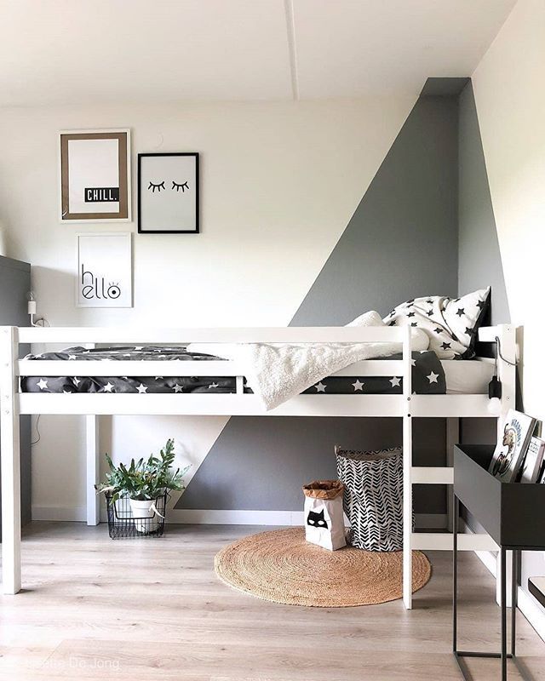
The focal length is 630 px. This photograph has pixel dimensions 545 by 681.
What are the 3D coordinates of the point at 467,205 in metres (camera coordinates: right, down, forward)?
(0.96, -0.66, 3.10)

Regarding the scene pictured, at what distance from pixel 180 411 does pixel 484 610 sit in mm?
1328

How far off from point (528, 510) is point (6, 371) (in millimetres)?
1916

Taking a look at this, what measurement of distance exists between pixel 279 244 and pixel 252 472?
1.22 metres

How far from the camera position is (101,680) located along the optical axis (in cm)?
181

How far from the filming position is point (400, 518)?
2.88m

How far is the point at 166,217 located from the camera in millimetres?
3357

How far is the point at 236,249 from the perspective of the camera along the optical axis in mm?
3346

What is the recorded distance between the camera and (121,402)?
2441 millimetres

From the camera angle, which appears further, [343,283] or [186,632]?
[343,283]

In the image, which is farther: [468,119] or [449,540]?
[468,119]

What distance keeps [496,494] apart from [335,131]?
2.32 m

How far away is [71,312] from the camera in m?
3.41

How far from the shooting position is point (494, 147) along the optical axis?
266 centimetres

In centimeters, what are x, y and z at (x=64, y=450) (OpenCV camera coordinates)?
(-114, 60, 345)

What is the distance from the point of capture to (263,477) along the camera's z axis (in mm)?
3342

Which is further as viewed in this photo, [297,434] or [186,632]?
[297,434]

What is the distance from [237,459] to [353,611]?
1.24 metres

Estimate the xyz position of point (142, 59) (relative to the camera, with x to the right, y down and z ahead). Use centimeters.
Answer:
(-58, -126, 284)

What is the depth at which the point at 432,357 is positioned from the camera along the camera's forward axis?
2.38 meters

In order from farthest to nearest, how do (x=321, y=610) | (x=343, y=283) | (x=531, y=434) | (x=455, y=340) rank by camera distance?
(x=343, y=283) > (x=455, y=340) > (x=321, y=610) > (x=531, y=434)

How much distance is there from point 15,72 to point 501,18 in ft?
7.09

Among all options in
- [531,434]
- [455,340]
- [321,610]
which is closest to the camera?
[531,434]
